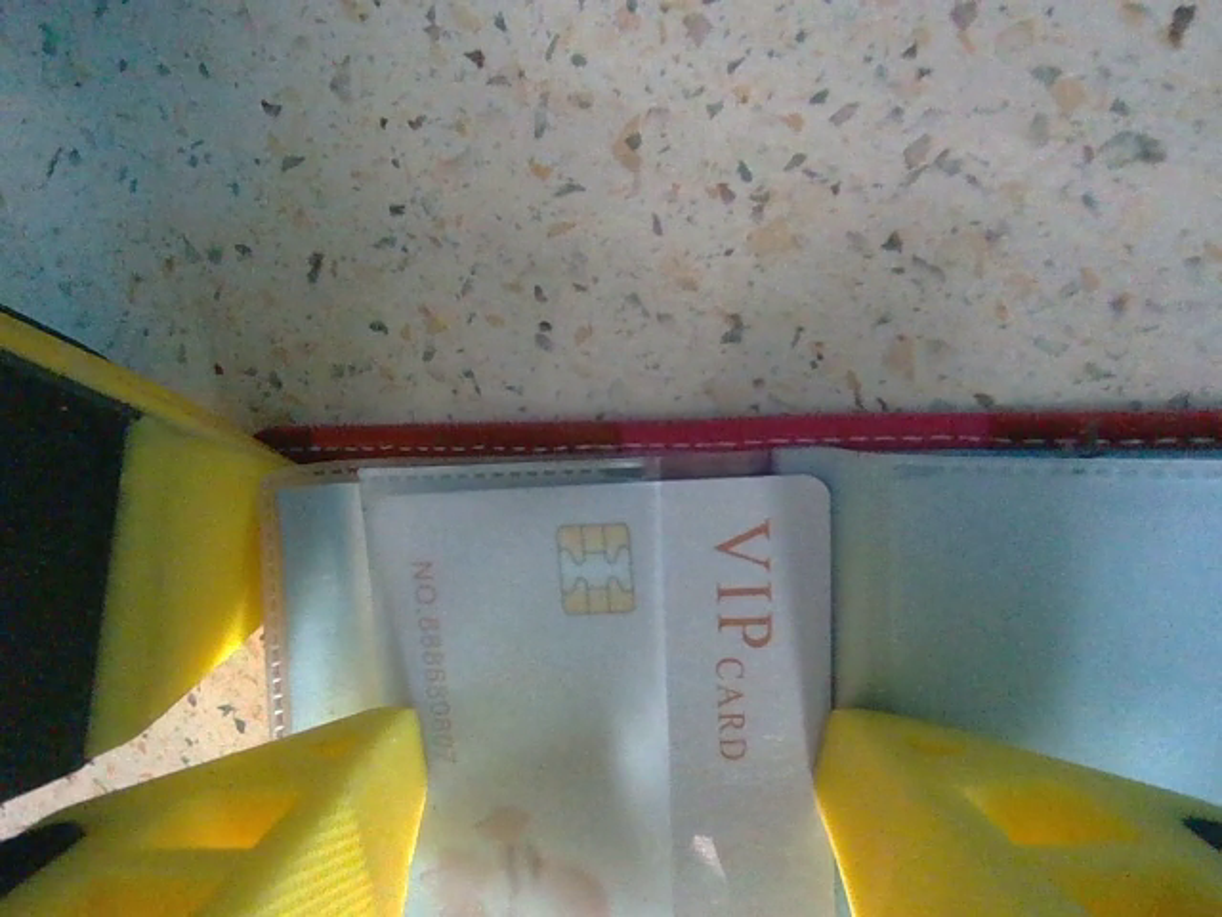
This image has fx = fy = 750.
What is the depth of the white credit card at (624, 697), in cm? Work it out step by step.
True span ~ 4.9 cm
Endpoints: (411, 700), (827, 695)
Span in the image = sqrt((827 - 411)**2 + (700 - 695)**2) = 416 px
Depth = focal length * true span / span in the image = 750 * 4.9 / 416 = 8.8 cm
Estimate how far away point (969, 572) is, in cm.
8.0
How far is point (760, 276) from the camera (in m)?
0.089
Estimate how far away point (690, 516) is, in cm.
8.3
